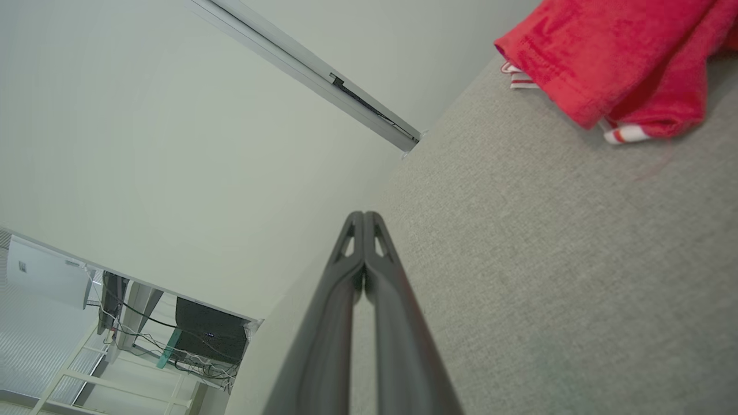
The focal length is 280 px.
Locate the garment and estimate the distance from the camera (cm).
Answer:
(610,52), 14.5 cm

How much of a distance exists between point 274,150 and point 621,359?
736mm

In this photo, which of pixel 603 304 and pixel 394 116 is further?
pixel 394 116

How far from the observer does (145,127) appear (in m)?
0.69

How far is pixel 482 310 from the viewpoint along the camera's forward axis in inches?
7.18

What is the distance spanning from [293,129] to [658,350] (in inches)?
27.70

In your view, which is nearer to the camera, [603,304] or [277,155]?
[603,304]

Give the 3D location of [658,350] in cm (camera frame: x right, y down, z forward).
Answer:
(12.1, 6.2, 11.0)

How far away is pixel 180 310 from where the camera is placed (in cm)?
150.9

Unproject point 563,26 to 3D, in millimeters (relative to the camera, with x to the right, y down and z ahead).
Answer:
(124, -111, 173)

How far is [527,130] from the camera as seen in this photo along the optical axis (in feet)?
0.75

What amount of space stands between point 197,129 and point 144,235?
484 millimetres

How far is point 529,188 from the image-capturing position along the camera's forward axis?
0.20 m

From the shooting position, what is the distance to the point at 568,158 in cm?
18.4

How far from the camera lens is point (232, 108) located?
2.187 ft

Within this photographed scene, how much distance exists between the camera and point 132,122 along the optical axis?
68.5 centimetres

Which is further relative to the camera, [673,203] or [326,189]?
[326,189]

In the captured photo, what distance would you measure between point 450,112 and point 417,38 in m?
0.29
